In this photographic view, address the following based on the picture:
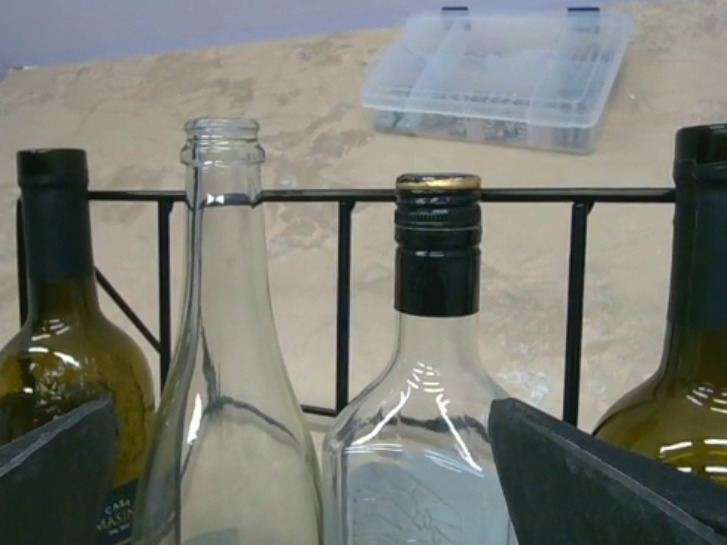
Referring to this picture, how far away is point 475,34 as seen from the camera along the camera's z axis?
0.586 meters

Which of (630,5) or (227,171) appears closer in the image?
(227,171)

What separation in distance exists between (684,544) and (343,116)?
581mm

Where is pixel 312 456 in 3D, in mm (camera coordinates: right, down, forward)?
(-21, 74, 262)

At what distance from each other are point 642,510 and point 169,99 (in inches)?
28.83

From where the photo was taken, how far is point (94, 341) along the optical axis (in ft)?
0.915

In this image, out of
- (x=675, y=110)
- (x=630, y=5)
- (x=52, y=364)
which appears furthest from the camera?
(x=630, y=5)

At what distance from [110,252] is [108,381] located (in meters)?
0.339

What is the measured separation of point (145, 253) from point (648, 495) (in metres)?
0.540

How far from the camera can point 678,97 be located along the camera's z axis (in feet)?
1.746

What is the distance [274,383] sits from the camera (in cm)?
25.1

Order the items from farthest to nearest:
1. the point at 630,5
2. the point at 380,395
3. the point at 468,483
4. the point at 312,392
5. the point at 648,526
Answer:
the point at 630,5, the point at 312,392, the point at 380,395, the point at 468,483, the point at 648,526

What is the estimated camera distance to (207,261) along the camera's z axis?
241mm

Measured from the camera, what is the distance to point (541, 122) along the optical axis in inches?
19.88

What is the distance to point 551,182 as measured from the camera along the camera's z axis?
508 mm

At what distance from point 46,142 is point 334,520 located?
26.48 inches

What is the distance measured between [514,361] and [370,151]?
9.74 inches

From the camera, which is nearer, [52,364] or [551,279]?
[52,364]

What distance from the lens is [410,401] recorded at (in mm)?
222

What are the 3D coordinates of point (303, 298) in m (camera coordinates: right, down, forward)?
(-0.047, 0.020, 0.494)

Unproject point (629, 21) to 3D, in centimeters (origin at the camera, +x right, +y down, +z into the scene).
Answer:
(21.9, -20.8, 54.5)

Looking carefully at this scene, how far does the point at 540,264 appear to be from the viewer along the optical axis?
0.464 m

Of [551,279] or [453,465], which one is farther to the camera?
[551,279]
